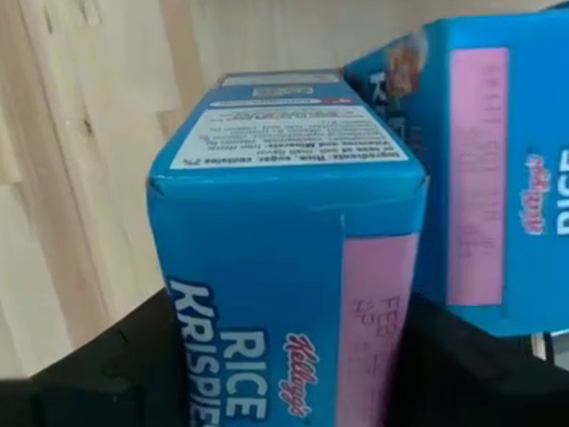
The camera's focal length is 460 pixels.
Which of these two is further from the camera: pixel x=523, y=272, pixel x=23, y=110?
Pixel x=23, y=110 is further away.

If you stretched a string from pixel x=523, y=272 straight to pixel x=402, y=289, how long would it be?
About 4.8 centimeters.

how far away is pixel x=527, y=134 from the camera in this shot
It's about 10.0 centimeters away.

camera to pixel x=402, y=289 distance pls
It's roughly 7.3 centimeters from the lens.

